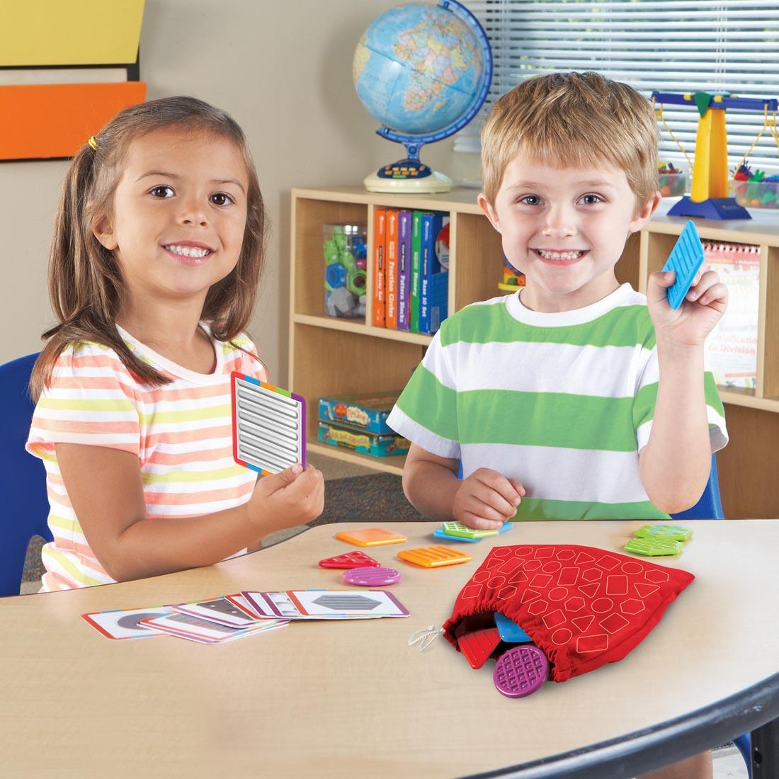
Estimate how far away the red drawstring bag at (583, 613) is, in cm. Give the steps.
Edges: (443, 635), (693, 577)
True span ≈ 18.1 cm
Span in the image = √((693 − 443)² + (635 − 577)²) = 257 px
Focal length ≈ 2450 px
Depth = focal length × true span ÷ span in the image = 2450 × 18.1 ÷ 257 = 172.5 cm
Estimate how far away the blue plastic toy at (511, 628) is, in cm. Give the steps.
Edges: (494, 613), (526, 643)
True span ≈ 3.1 cm
Span in the image = √((526 − 494)² + (643 − 613)²) = 44 px
Depth = focal length × true span ÷ span in the image = 2450 × 3.1 ÷ 44 = 172.6 cm
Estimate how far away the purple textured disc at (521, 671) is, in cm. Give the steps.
Edges: (492, 672), (549, 672)
True span ≈ 3.8 cm
Span in the image = 549 − 492 = 57 px
Depth = focal length × true span ÷ span in the image = 2450 × 3.8 ÷ 57 = 163.3 cm
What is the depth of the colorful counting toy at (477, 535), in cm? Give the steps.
Edges: (433, 532), (509, 530)
True span ≈ 5.9 cm
Span in the image = √((509 − 433)² + (532 − 530)²) = 76 px
Depth = focal length × true span ÷ span in the image = 2450 × 5.9 ÷ 76 = 190.2 cm
